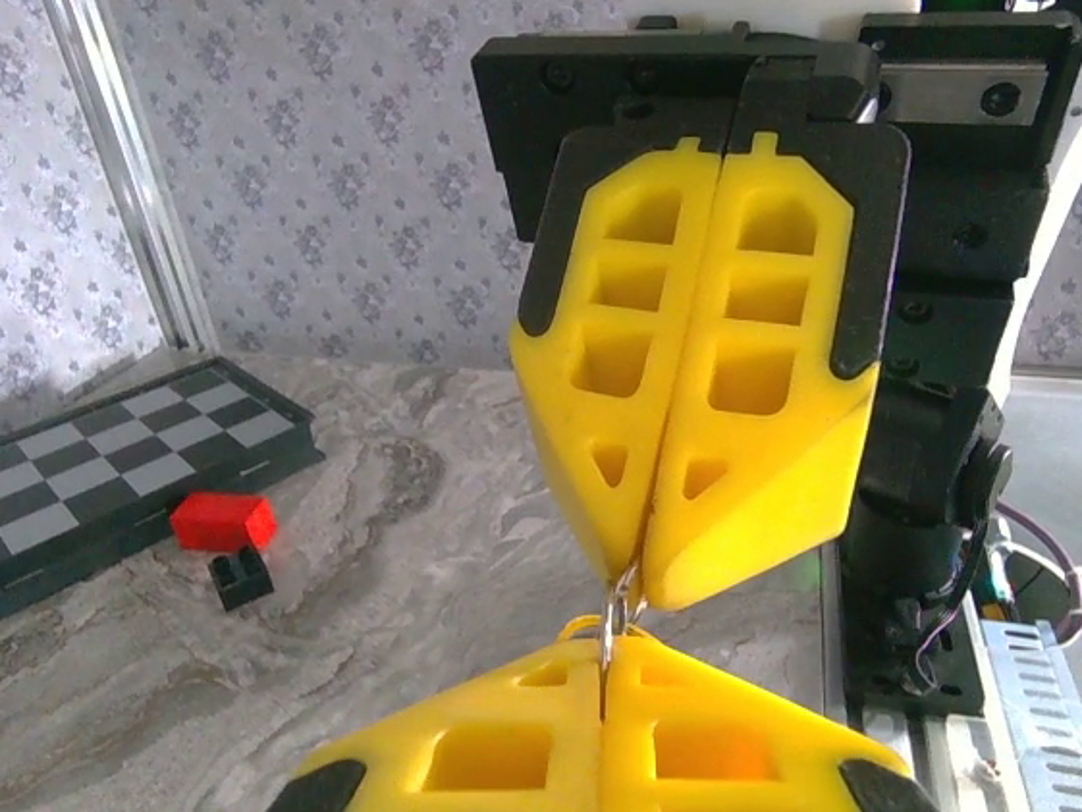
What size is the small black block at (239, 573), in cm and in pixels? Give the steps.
Actual size ~ 3.2 cm
Edge pixels: (232, 556), (251, 601)
Apparent size = sqrt((251 - 232)**2 + (601 - 556)**2) = 49 px
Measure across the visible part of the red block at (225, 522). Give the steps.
Actual size ~ 7.1 cm
Edge pixels: (170, 518), (276, 527)
Apparent size = sqrt((276 - 170)**2 + (527 - 518)**2) = 106 px
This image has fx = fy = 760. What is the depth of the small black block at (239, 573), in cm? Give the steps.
Distance = focal length * actual size / apparent size = 760 * 3.2 / 49 = 49.6 cm
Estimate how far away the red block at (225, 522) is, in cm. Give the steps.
Distance = focal length * actual size / apparent size = 760 * 7.1 / 106 = 50.9 cm
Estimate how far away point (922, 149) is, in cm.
13.6
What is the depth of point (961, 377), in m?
0.16
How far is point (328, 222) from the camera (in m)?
0.81
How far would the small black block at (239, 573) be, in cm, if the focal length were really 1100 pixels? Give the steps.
Distance = focal length * actual size / apparent size = 1100 * 3.2 / 49 = 71.8 cm
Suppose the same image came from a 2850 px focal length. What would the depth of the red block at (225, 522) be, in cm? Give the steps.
Distance = focal length * actual size / apparent size = 2850 * 7.1 / 106 = 190.9 cm
